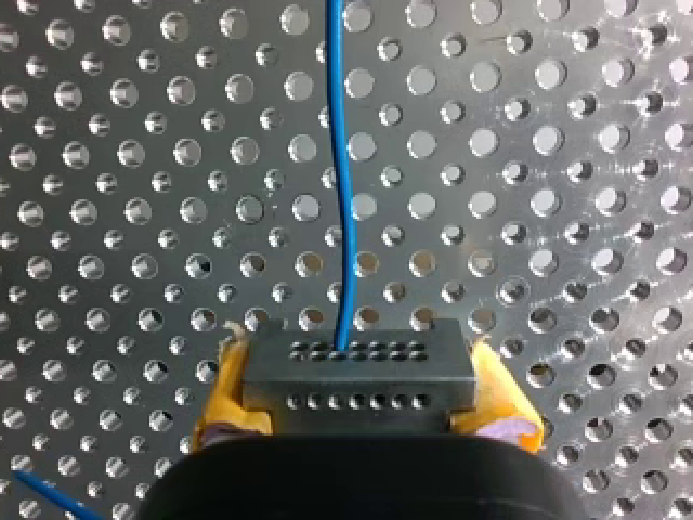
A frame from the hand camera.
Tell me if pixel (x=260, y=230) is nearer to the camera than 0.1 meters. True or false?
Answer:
false
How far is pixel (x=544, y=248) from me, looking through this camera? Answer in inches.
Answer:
Around 8.6 inches.
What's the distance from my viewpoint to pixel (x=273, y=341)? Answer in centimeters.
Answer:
Roughly 13.1 centimeters.
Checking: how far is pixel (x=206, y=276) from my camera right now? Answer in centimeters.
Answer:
Roughly 23.5 centimeters from the viewpoint.
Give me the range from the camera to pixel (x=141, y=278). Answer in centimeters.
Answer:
Roughly 23.7 centimeters.
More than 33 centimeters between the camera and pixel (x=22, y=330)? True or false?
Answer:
false
